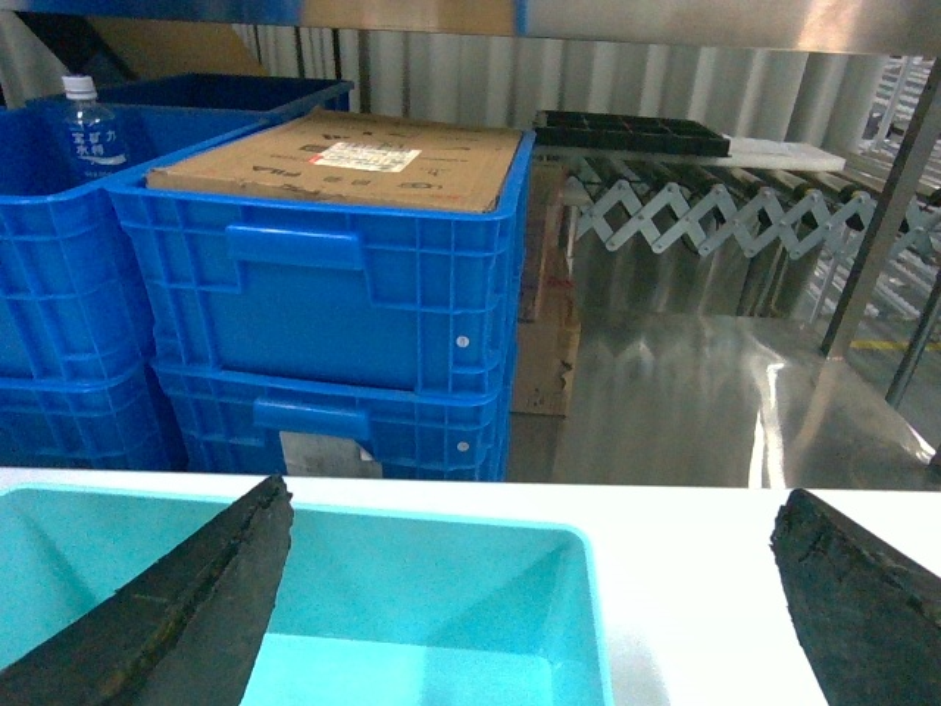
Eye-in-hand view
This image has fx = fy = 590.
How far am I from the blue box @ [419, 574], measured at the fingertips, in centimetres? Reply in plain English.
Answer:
The gap from the gripper tips to the blue box @ [419, 574] is around 24.9 cm.
